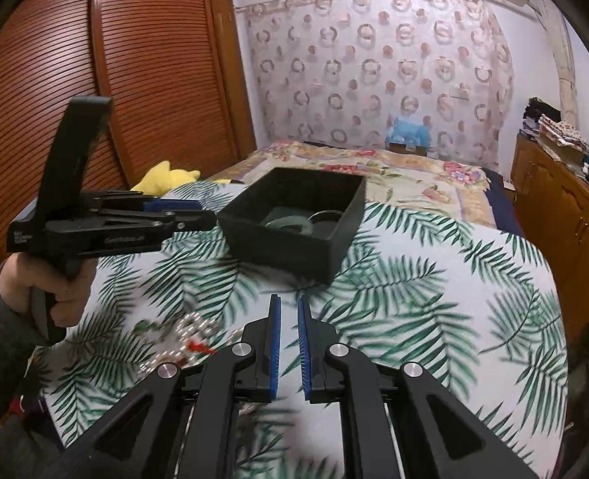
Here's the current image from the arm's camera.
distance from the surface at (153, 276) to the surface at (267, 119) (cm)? 229.6 cm.
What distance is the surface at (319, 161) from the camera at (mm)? 1280 mm.
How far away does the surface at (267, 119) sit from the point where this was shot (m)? 2.182 m.
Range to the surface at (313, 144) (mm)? 1441 mm.
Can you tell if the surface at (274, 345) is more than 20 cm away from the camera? No.
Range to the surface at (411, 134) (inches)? 64.1 in.
